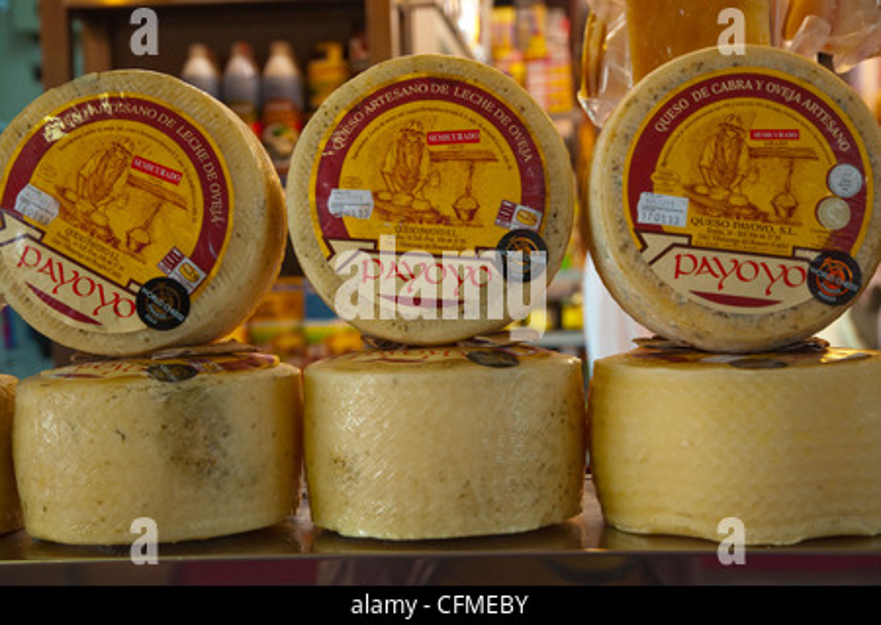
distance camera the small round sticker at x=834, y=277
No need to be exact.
0.88 meters

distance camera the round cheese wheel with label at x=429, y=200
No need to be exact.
0.90 meters

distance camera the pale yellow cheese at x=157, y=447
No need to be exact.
0.87 meters

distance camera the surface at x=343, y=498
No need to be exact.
0.88 meters

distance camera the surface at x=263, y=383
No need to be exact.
0.90 meters

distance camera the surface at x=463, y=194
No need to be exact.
0.90 meters

